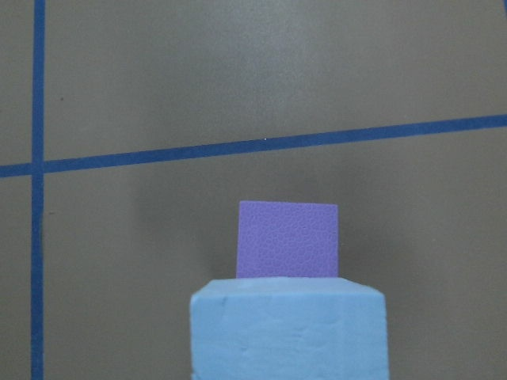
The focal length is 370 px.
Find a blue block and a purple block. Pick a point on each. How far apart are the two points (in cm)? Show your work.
Blue block: at (273, 328), depth ≈ 10.8 cm
Purple block: at (286, 239), depth ≈ 22.2 cm
Offset in the image plane ≈ 1.7 cm
Depth offset = 22.2 - 10.8 = 11.4 cm
Total distance = √(offset in the image plane² + depth offset²) = √(1.7² + 11.4²) = 11.5 cm
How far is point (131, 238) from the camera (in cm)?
28.6
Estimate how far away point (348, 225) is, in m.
0.282
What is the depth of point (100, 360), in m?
0.273
